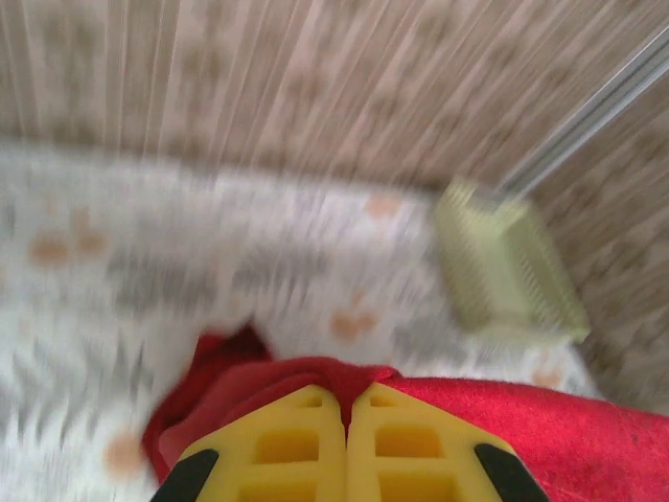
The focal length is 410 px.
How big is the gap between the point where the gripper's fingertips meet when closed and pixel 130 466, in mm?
379

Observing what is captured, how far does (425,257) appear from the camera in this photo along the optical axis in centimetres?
72.5

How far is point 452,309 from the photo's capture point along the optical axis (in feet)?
2.234

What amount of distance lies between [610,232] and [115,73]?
0.848m

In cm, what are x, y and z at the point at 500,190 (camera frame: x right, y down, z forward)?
(37.8, -14.2, 94.6)

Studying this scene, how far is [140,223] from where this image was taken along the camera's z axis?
1.701 feet

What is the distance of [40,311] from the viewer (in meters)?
0.412

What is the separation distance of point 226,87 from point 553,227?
2.323 ft

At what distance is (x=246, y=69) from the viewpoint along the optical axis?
1.727 ft

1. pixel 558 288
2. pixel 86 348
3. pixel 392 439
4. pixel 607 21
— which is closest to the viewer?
pixel 392 439

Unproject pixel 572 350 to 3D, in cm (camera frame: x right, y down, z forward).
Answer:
(44.1, 18.7, 76.0)

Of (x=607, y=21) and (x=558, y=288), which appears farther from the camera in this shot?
(x=558, y=288)

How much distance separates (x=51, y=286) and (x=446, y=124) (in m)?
0.633

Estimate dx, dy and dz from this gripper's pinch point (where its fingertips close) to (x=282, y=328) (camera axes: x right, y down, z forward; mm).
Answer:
(-73, 65, 429)

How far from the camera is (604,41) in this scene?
654 millimetres

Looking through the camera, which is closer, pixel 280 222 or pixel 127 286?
pixel 127 286

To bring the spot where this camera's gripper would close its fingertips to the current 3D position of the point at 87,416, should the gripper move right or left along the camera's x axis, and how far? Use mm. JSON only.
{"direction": "left", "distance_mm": 239}

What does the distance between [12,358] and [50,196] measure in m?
0.202

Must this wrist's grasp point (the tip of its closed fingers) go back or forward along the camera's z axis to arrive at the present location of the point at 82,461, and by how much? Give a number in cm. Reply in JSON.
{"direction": "forward", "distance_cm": 26.7}

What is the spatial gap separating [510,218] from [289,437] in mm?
855

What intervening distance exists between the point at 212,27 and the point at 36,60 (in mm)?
197

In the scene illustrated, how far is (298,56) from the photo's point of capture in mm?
532

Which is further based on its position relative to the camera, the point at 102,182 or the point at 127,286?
the point at 102,182

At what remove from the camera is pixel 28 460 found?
0.346 metres

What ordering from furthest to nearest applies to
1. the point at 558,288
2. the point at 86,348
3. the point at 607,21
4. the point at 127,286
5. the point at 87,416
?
the point at 558,288 > the point at 607,21 > the point at 127,286 > the point at 86,348 > the point at 87,416

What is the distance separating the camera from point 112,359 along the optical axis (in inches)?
16.44

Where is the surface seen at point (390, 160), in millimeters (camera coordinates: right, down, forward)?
(98, -170, 760)
